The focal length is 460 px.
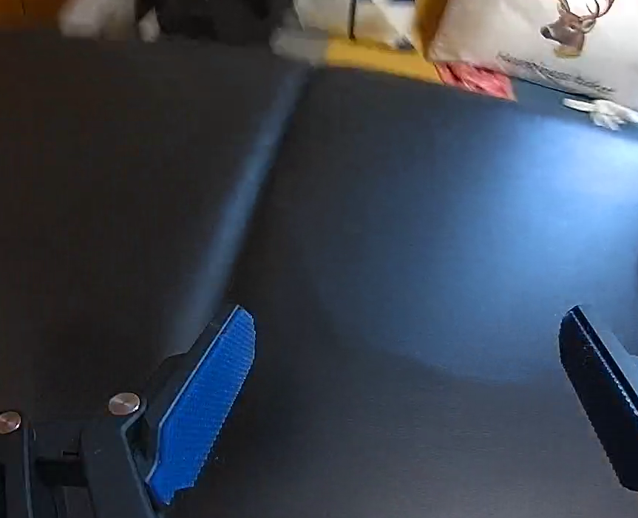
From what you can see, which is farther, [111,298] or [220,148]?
[220,148]

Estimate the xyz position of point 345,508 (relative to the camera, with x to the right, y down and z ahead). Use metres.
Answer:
(0.010, 0.159, 0.258)

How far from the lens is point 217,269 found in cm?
34.7

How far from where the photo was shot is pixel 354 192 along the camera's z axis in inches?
15.45

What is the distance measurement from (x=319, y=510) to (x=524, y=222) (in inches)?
11.65

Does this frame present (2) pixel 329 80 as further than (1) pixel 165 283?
Yes

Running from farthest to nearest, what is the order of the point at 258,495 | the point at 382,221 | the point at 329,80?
1. the point at 329,80
2. the point at 382,221
3. the point at 258,495

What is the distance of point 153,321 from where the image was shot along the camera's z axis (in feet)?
1.050

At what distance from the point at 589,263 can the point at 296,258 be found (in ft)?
0.847

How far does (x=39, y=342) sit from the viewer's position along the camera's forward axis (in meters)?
0.302

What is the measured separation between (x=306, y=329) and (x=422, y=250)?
11.6cm

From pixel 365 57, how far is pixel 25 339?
2.539 feet

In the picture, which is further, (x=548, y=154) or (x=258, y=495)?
(x=548, y=154)

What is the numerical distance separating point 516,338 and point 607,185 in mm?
227

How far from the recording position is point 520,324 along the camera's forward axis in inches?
12.92

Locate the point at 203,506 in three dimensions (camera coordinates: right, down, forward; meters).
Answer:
(-0.079, 0.158, 0.255)

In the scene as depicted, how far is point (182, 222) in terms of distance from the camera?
0.367 m

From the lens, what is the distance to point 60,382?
288mm

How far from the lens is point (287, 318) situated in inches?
12.92

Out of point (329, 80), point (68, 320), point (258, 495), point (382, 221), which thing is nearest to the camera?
point (258, 495)

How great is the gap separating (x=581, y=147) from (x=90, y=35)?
0.653 meters

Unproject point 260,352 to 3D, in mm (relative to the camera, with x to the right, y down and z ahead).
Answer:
(-42, 66, 313)

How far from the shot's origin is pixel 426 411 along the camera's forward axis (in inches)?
11.56
